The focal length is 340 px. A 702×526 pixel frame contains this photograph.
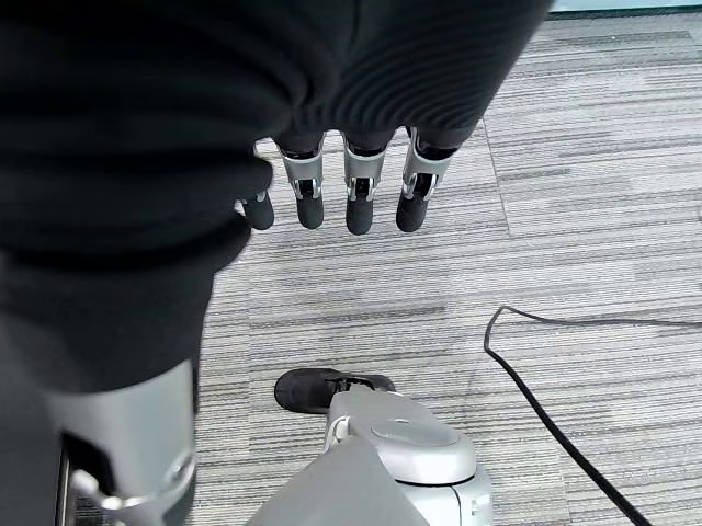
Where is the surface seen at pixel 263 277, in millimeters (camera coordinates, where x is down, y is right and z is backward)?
(-5, -121, -583)

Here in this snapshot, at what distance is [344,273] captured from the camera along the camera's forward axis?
0.58 metres

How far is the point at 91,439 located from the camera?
72mm

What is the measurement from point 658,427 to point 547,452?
0.548 ft

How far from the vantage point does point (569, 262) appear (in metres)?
0.56

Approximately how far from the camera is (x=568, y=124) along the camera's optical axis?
2.048 feet

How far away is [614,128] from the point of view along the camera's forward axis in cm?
61.7

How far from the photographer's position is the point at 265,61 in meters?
0.06

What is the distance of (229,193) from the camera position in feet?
0.22

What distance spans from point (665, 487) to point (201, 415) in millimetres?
683

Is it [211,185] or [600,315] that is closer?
[211,185]

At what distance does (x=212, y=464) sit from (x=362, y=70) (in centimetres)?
58.0

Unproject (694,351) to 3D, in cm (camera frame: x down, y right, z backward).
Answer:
(10.7, 54.8, -52.1)

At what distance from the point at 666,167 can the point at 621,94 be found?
0.16 metres

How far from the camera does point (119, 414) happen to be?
0.07 meters

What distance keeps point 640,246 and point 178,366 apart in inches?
28.59

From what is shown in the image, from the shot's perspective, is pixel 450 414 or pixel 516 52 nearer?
pixel 516 52

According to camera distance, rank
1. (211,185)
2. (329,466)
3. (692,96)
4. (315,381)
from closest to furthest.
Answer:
1. (211,185)
2. (329,466)
3. (315,381)
4. (692,96)

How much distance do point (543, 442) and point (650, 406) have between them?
0.557ft

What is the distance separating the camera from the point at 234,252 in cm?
7.6

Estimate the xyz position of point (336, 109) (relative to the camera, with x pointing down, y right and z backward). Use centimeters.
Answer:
(-4.2, 0.0, -8.4)

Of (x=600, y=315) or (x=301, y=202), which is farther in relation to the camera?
(x=600, y=315)

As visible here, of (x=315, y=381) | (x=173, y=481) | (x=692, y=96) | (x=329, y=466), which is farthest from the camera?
(x=692, y=96)
